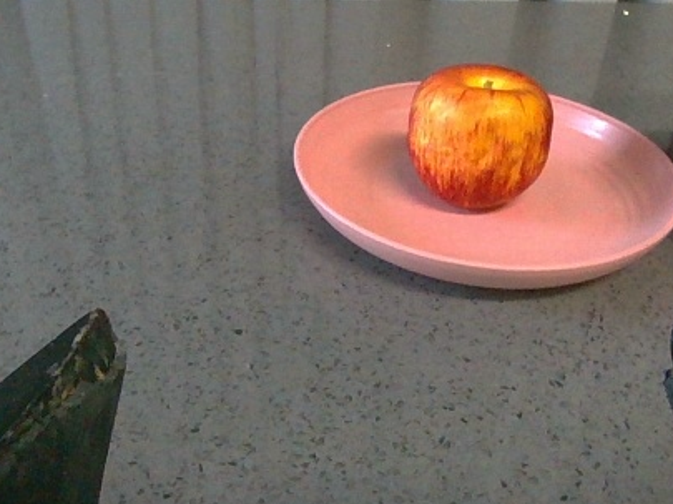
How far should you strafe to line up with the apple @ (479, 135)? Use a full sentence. The off-center distance of the apple @ (479, 135) from the gripper centerline is 6.3cm to the right.
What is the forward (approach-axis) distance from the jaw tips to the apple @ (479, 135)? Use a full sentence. Depth-wise, along the approach, the apple @ (479, 135) lies in front of the fingers by 19.5cm.
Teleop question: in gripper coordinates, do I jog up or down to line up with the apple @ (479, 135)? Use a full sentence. To aim directly at the apple @ (479, 135), the end effector must shift, in its own frame, down.
